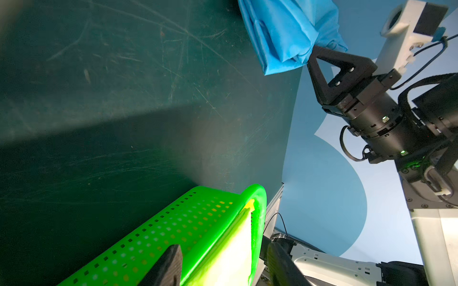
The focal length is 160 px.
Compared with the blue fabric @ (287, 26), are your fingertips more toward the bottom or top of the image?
bottom

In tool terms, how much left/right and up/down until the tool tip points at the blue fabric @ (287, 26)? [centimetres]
6.8 cm to the right, then 12.1 cm up

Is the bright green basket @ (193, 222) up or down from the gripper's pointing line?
down

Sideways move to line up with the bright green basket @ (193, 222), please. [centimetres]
3.6 cm to the left

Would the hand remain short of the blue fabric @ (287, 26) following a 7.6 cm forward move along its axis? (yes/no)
yes

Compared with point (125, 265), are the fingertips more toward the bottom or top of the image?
top

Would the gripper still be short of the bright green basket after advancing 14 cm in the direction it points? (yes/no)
no

